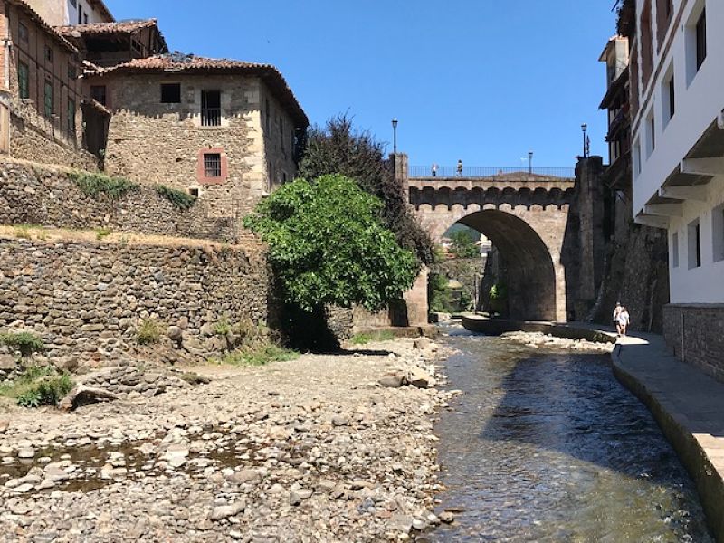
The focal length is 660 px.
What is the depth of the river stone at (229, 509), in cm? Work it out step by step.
Edge pixels: (209, 515), (245, 507)
Physical span ≈ 37.0 cm
Span in the image = √((245 − 209)² + (515 − 507)²) = 37 px
Distance = focal length × physical span / span in the image = 660 × 37.0 / 37 = 660.0 cm
